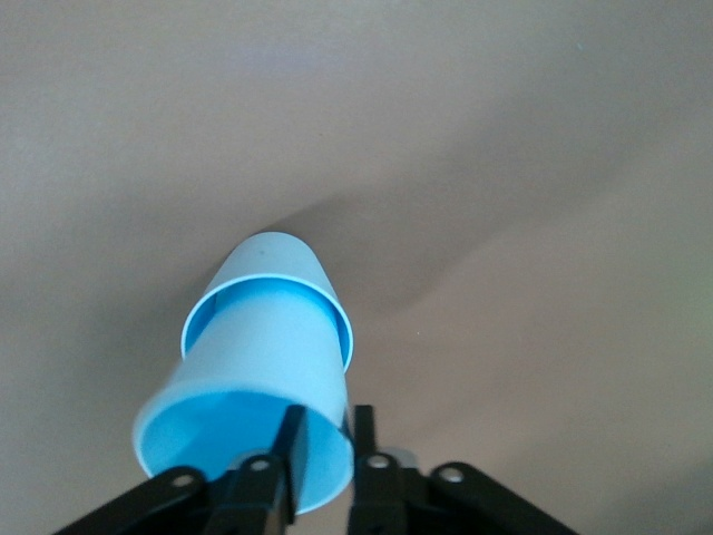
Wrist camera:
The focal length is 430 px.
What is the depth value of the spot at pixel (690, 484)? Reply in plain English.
Along the camera's viewing axis, the spot at pixel (690, 484) is 0.414 m out.

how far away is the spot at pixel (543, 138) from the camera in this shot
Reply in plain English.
Measured from the camera, the spot at pixel (543, 138) is 0.255 m away.

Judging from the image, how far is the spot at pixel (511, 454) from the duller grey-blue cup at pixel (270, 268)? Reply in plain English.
distance from the spot at pixel (511, 454) to the duller grey-blue cup at pixel (270, 268) is roughly 0.288 m

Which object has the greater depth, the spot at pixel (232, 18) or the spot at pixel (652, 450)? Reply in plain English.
Comparing the spot at pixel (232, 18) with the spot at pixel (652, 450), the object at greater depth is the spot at pixel (652, 450).

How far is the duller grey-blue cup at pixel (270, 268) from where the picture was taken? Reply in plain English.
The camera sees the duller grey-blue cup at pixel (270, 268) at a depth of 0.186 m.

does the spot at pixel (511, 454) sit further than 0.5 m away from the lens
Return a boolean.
False

